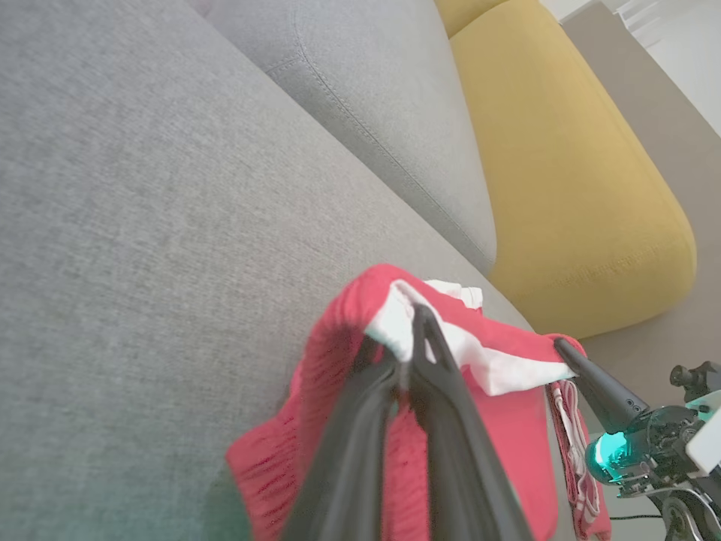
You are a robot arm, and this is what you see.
**Question:** Which is nearer to us in this shot, the point at column 70, row 277 or the point at column 541, row 173?
(A) the point at column 70, row 277
(B) the point at column 541, row 173
**Answer:** A

**Question:** Say the depth of the yellow cushion near column 574, row 188.
(A) 72.5 cm
(B) 124.0 cm
(C) 42.4 cm
**Answer:** A

**Question:** Given 100 cm, is the point at column 583, row 53 nearer the camera than that?
(A) No
(B) Yes
**Answer:** A

**Question:** What is the depth value of the point at column 4, row 63?
(A) 8.6 cm
(B) 6.0 cm
(C) 12.3 cm
(D) 17.5 cm
**Answer:** C

**Question:** what's the real distance the point at column 70, row 277 to the yellow cushion near column 574, row 188
(A) 82.7 cm
(B) 34.6 cm
(C) 53.5 cm
(D) 22.4 cm
**Answer:** A

**Question:** Can you estimate how far the point at column 572, row 83 is from the point at column 583, row 53?
(A) 118.3 cm
(B) 15.0 cm
(C) 29.9 cm
(D) 59.5 cm
**Answer:** D

**Question:** Which of these is closer to the viewer: the point at column 21, row 263 or the point at column 572, row 83?
(A) the point at column 21, row 263
(B) the point at column 572, row 83
**Answer:** A

